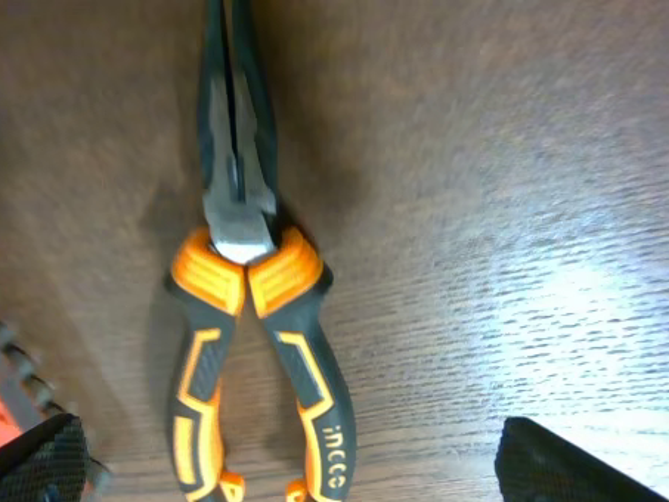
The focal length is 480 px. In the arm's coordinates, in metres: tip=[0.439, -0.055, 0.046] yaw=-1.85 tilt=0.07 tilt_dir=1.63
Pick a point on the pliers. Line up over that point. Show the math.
Pliers: at (239, 251)
Where the gripper would land: (295, 341)
Gap right in the image ~ -0.014 m
Gap up in the image ~ 0.024 m
Image right, in the arm's axes = (cos(yaw), sin(yaw)) = (cos(-1.85), sin(-1.85)) = (-0.276, -0.961)
Image up, in the arm's axes = (-sin(yaw), cos(yaw)) = (0.961, -0.276)
Move = gap right * image right + gap up * image up = -0.014 * (-0.276, -0.961) + 0.024 * (0.961, -0.276) = (0.027, 0.007) m
New position = tip + move = (0.439, -0.055) + (0.027, 0.007) = (0.466, -0.048) m
Distance to move = sqrt(0.027**2 + 0.007**2) = 0.028 m
Lined up to begin with (within 0.02 m)? 0.028 >= 0.02, so no
